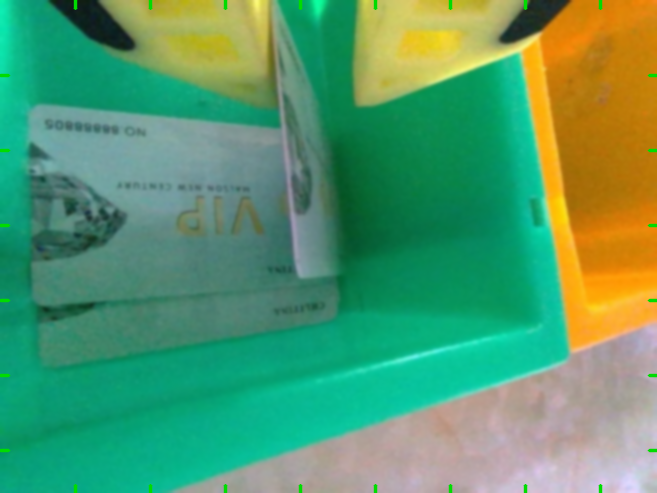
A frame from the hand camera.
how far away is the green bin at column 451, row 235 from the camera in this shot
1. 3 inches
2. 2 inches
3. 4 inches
3
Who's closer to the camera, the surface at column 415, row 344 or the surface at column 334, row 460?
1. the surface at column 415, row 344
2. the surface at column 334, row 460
1
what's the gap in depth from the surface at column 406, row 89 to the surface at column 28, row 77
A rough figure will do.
1 inch
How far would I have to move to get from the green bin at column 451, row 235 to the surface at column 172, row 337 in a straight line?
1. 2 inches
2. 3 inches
2
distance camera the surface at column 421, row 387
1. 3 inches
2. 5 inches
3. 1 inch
1
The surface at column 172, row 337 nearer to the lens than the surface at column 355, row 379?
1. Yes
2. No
2
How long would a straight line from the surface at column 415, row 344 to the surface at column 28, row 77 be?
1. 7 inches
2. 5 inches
2
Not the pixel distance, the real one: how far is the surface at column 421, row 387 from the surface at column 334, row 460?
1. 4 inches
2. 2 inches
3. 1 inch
1
